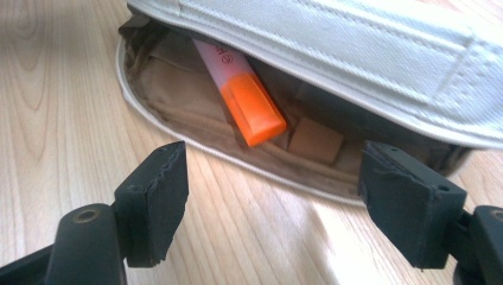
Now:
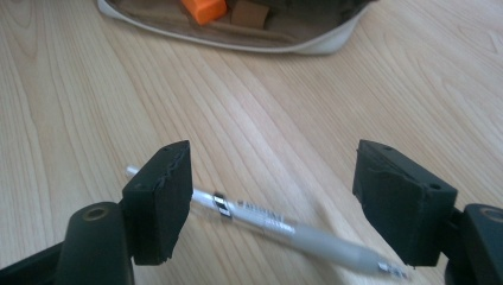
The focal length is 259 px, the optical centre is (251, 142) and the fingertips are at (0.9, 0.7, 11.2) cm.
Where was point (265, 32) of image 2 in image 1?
[335, 172]
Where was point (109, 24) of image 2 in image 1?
[135, 118]
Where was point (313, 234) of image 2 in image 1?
out of view
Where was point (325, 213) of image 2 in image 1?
out of view
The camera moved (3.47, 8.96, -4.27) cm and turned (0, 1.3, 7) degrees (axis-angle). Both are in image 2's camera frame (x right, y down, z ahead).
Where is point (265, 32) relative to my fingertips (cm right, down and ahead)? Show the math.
Same point in image 1: (335, 172)
Lens distortion: small
Without the rotation = (335, 172) rotated by (0, -1.3, -7) degrees = (332, 162)
Shift in y = 162 − 32 = 130 px
Pixels from centre = 162 − 142 = 20 px
Depth = (focal length × move down − pixels from centre × move ahead) / shift = (259 × 8.96 − 20 × (-4.27)) / 130 = (2320.64 − (-85.4)) / 130 = 2406.04 / 130 = 18.5 cm
Right of the camera = (x − centre x) × depth / focal length = (265 − 251) × 18.5 / 259 = 1.0 cm
Down from the camera = (y − centre y) × depth / focal length = (32 − 142) × 18.5 / 259 = -7.9 cm
Offset = (right, down, depth) − fingertips = (1.0, -7.9, 18.5) − (0.9, 0.7, 11.2) = (0.1, -8.6, 7.3) cm
Between the fingers? no
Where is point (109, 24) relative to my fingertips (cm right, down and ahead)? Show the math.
Same point in image 1: (135, 118)
Lens distortion: small
Without the rotation = (135, 118) rotated by (0, -1.3, -7) degrees = (126, 133)
Shift in y = 133 − 24 = 109 px
Pixels from centre = 133 − 142 = -9 px
Depth = (focal length × move down − pixels from centre × move ahead) / shift = (259 × 8.96 − (-9) × (-4.27)) / 109 = (2320.64 − 38.43) / 109 = 2282.21 / 109 = 20.9 cm
Right of the camera = (x − centre x) × depth / focal length = (109 − 251) × 20.9 / 259 = -11.5 cm
Down from the camera = (y − centre y) × depth / focal length = (24 − 142) × 20.9 / 259 = -9.5 cm
Offset = (right, down, depth) − fingertips = (-11.5, -9.5, 20.9) − (0.9, 0.7, 11.2) = (-12.4, -10.2, 9.7) cm
Between the fingers? no
